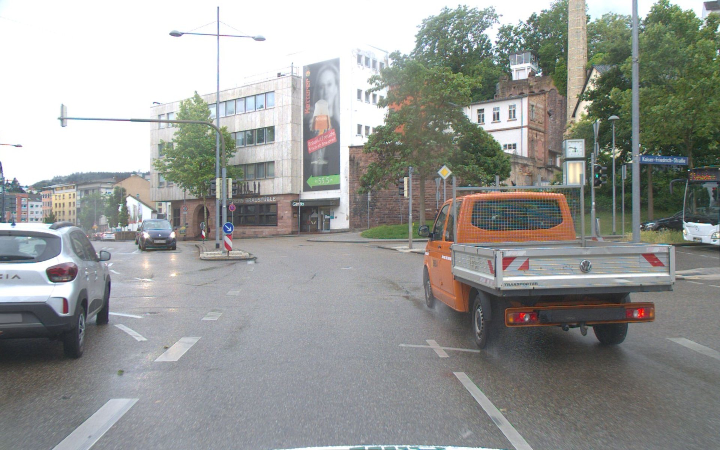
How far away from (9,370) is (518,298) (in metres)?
5.11

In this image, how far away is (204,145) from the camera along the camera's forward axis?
189ft

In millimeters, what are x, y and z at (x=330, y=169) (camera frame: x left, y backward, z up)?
(3364, -57053, 4688)

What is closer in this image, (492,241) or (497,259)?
(497,259)

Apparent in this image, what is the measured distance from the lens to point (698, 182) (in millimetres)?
22352

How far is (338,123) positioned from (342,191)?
602cm

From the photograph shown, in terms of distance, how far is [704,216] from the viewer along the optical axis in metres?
21.7

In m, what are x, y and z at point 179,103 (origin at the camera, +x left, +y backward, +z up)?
(21.42, -69.64, 12.88)

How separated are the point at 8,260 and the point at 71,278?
2.00 feet

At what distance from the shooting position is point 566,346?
6.72 metres

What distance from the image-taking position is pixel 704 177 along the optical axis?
22.0 m

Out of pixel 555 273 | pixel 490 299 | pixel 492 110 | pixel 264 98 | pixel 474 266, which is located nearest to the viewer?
pixel 555 273

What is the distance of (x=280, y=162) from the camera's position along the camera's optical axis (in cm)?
5916

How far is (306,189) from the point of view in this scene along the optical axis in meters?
58.8

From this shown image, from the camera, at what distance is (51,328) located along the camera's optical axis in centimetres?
620

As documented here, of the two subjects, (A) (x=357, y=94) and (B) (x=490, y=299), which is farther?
(A) (x=357, y=94)

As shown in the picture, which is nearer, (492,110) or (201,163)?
(201,163)

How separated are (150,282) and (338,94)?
43.0 metres

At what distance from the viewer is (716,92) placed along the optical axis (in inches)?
915

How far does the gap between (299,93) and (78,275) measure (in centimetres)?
5427

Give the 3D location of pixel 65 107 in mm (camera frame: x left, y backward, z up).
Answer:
(12842, -25847, 4657)

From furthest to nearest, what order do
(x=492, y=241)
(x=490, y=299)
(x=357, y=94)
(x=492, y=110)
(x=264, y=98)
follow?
(x=492, y=110) > (x=264, y=98) > (x=357, y=94) > (x=492, y=241) > (x=490, y=299)

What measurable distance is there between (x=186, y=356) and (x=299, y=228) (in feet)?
152
